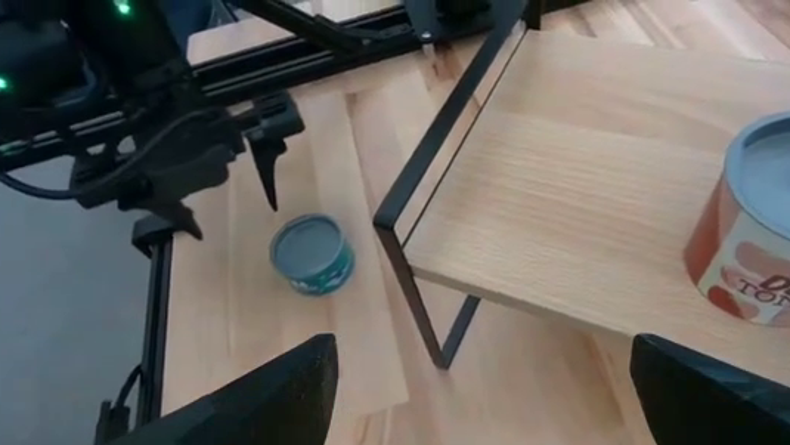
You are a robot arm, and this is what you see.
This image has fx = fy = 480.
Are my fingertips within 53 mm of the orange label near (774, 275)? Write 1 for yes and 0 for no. 0
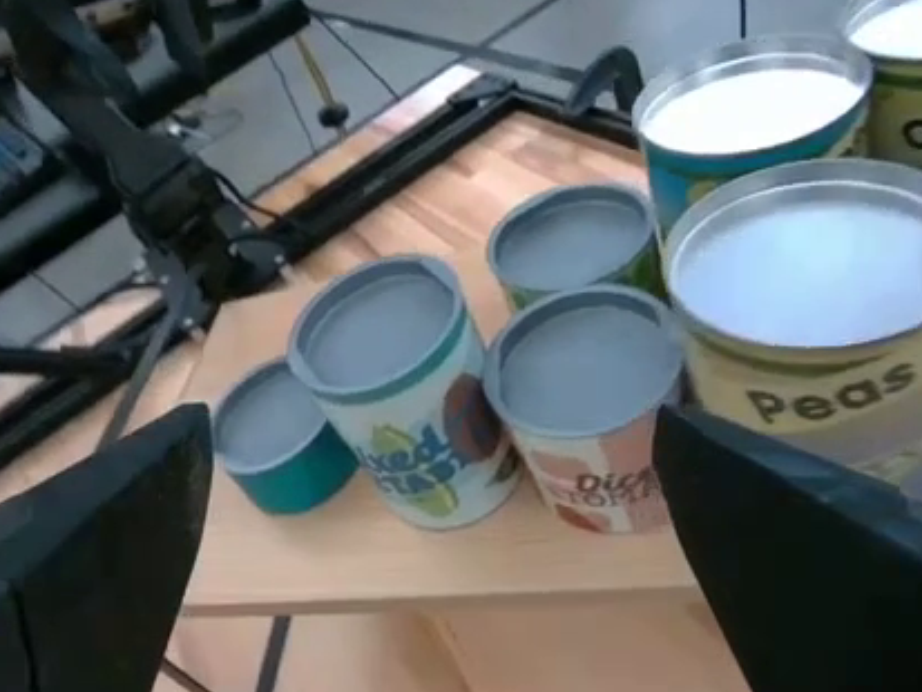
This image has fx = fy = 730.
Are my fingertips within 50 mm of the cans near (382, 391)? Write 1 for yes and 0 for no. 0
